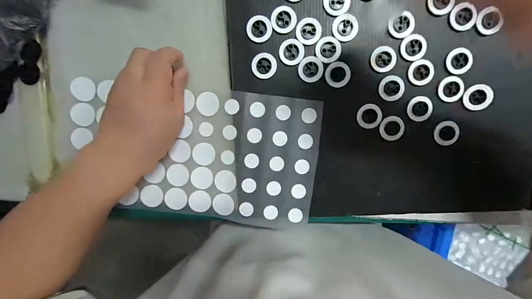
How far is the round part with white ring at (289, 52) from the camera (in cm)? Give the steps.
Endpoints: (291, 38), (291, 65)
Real span ≈ 3.1 cm
Span in the image = 65 − 38 = 27 px
Focal length ≈ 230 px
Distance from the camera = focal length × real span / span in the image = 230 × 3.1 / 27 = 26.4 cm
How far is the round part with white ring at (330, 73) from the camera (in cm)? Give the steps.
Endpoints: (337, 61), (337, 88)
Real span ≈ 3.1 cm
Span in the image = 88 − 61 = 27 px
Distance from the camera = focal length × real span / span in the image = 230 × 3.1 / 27 = 26.4 cm
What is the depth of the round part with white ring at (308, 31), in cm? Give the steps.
Endpoints: (308, 17), (308, 45)
Real span ≈ 3.1 cm
Span in the image = 45 − 17 = 28 px
Distance from the camera = focal length × real span / span in the image = 230 × 3.1 / 28 = 25.5 cm
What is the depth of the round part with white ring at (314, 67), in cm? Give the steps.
Endpoints: (310, 56), (310, 82)
Real span ≈ 3.1 cm
Span in the image = 82 − 56 = 26 px
Distance from the camera = focal length × real span / span in the image = 230 × 3.1 / 26 = 27.4 cm
